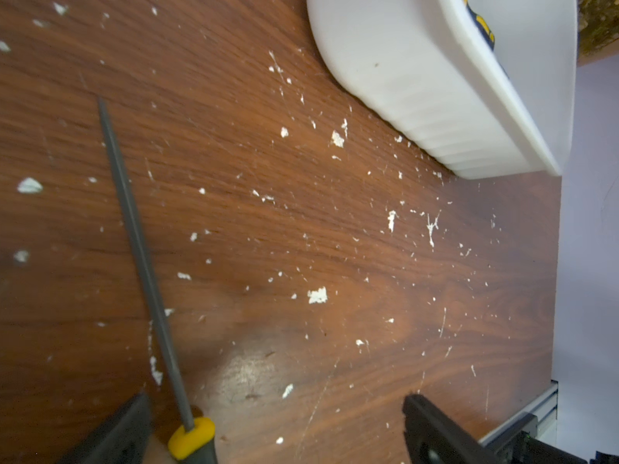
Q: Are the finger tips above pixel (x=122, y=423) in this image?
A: Yes
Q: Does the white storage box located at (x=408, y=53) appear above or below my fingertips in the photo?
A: Above
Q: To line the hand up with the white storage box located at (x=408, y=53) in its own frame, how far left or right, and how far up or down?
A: Right 5.9 cm, up 10.9 cm
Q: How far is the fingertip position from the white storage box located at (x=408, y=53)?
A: About 14.5 cm
